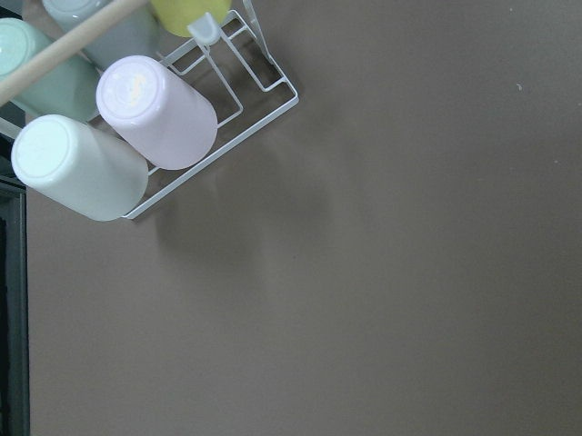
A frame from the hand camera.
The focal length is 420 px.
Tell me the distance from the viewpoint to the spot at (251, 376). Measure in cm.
roughly 41.7 cm
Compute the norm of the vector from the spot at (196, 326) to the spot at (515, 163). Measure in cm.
roughly 35.8 cm
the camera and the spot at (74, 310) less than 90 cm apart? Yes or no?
yes
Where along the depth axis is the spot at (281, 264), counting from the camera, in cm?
roughly 43.1 cm
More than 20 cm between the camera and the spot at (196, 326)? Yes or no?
yes
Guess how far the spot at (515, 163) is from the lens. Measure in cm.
roughly 41.7 cm
